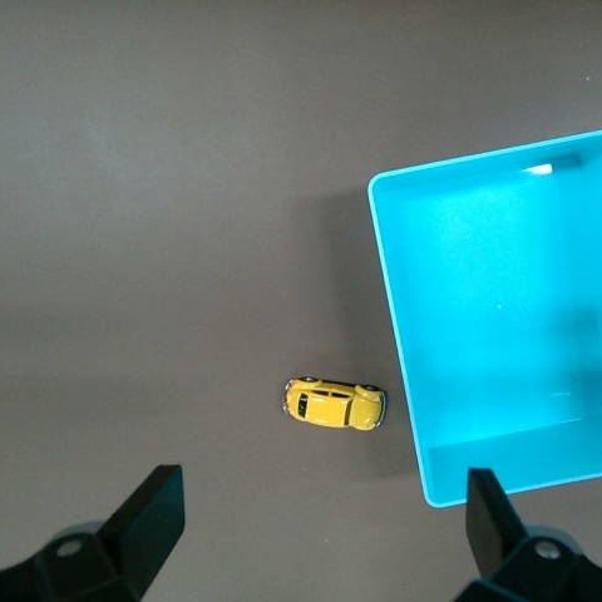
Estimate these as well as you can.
Would you mind estimating how wide the yellow beetle car is? Round it.
about 5 cm

how long is the yellow beetle car
Round it.
about 11 cm

